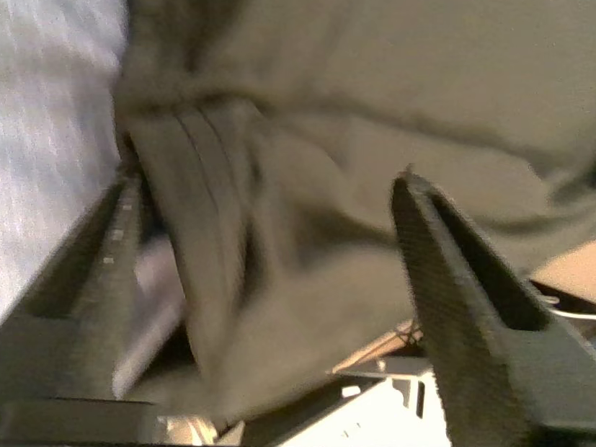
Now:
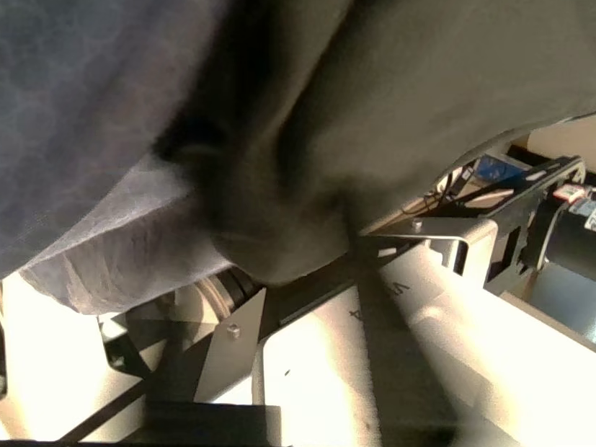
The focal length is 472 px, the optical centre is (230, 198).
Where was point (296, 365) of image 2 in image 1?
out of view
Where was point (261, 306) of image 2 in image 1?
[240, 437]
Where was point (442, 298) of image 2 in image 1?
[398, 434]
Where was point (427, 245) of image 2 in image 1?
[389, 384]
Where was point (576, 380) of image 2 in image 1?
out of view
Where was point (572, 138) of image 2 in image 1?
[556, 263]
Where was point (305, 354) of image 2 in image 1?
out of view
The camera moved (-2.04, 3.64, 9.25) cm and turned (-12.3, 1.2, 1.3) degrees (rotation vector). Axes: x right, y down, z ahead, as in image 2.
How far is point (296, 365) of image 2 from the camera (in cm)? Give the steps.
Same point in image 1: out of view, so can't triangulate
Estimated depth ≈ 33.8 cm
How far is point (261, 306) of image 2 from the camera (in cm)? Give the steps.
Same point in image 1: (240, 437)
Lens distortion: small
With the camera's turn undone = (240, 437) rotated by (12.3, -1.2, -1.3) degrees = (234, 320)
Shift in x = 234 − 261 = -27 px
Pixels from centre = 234 − 230 = 4 px
Depth = (focal length × move right − pixels from centre × move ahead) ÷ shift = (472 × (-2.04) − 4 × 9.25) ÷ (-27) = (-962.88 − 37) ÷ (-27) = -999.88 ÷ (-27) = 37.0 cm
